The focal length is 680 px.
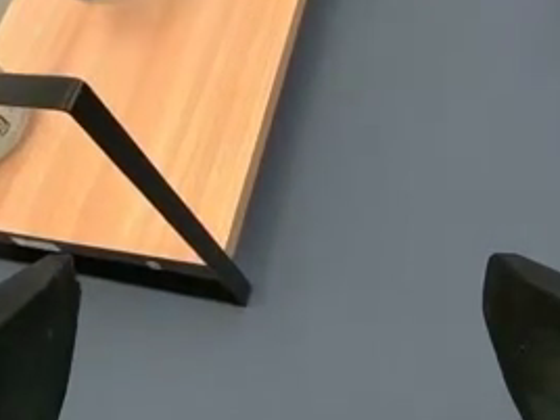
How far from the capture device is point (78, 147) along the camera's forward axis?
361mm

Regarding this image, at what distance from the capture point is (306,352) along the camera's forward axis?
33.1 cm

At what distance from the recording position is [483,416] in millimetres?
301

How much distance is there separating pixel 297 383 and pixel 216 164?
0.369ft

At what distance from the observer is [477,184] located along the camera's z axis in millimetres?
351

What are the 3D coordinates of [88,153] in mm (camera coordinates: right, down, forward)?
(-104, -31, 358)

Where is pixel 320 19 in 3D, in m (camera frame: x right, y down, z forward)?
(0.025, -0.121, 0.427)

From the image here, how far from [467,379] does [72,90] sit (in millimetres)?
214

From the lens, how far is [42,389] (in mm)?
89

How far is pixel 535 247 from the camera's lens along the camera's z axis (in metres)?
0.33

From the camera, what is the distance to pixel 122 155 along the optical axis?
0.723 feet

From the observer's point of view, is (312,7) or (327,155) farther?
(312,7)

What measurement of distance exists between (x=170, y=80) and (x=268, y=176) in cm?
7.7

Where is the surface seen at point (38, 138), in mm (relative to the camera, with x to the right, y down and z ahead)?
(-137, -40, 370)

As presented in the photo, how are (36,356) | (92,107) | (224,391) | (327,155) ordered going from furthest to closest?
1. (327,155)
2. (224,391)
3. (92,107)
4. (36,356)

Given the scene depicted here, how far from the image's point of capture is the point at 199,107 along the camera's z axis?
14.06 inches

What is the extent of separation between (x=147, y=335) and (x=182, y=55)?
0.510ft

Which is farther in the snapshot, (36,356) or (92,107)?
(92,107)

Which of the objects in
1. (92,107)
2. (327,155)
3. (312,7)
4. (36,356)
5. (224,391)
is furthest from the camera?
(312,7)

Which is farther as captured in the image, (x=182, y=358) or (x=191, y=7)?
(x=191, y=7)

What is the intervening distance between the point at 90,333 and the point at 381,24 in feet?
0.82

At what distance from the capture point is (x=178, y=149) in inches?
13.65

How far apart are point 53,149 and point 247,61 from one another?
0.12 m
